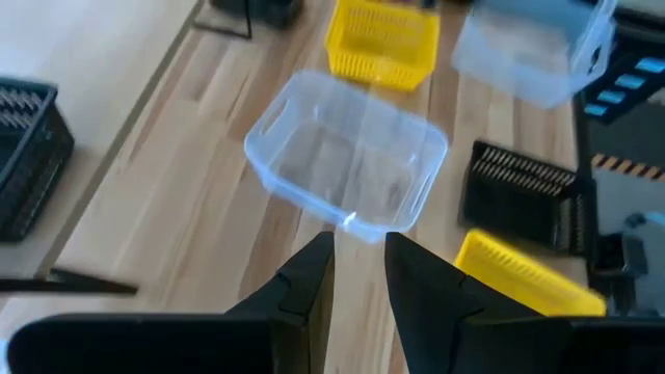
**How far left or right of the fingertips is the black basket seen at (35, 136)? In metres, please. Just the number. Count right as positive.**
-0.202

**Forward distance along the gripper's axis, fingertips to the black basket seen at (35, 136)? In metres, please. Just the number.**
0.114

